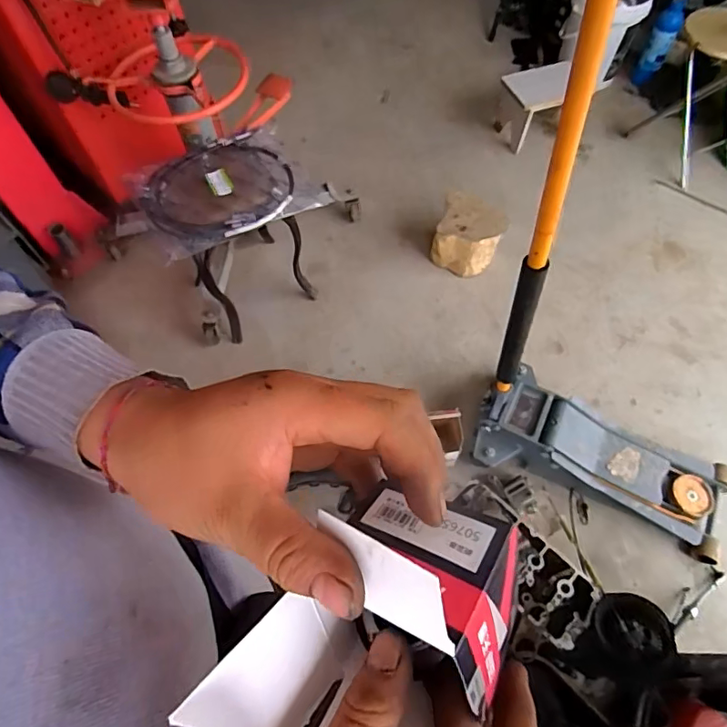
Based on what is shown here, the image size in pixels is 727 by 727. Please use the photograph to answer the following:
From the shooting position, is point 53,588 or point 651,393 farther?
point 651,393

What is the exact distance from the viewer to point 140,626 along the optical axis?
0.252 metres

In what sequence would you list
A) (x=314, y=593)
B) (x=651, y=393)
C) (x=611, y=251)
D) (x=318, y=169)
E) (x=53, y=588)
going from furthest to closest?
(x=318, y=169)
(x=611, y=251)
(x=651, y=393)
(x=53, y=588)
(x=314, y=593)

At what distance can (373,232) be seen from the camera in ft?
5.886

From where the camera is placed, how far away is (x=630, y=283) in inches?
67.02

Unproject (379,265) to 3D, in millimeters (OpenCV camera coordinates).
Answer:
(56, -342, 1770)

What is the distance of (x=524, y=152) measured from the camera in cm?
196.0

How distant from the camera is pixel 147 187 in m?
1.221

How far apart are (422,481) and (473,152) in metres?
2.097

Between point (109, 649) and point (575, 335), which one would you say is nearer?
point (109, 649)

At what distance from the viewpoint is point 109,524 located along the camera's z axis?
27.8cm

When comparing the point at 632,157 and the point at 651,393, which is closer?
the point at 651,393

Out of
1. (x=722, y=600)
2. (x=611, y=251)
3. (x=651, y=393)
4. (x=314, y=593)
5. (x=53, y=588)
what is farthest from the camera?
(x=611, y=251)

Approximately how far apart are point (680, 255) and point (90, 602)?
199.7 cm

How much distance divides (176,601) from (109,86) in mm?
1451

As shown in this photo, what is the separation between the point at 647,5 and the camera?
1923 mm

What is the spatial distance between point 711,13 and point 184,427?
225.7 centimetres

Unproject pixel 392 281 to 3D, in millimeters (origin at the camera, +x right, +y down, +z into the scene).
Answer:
(99, -283, 1740)

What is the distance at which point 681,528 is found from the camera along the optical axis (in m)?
1.261

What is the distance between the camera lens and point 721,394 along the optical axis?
1492 mm

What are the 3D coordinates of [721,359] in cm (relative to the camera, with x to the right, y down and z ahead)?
(109.2, -1.2, 154.3)

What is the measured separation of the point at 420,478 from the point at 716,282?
191.1cm

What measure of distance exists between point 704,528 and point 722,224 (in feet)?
3.659
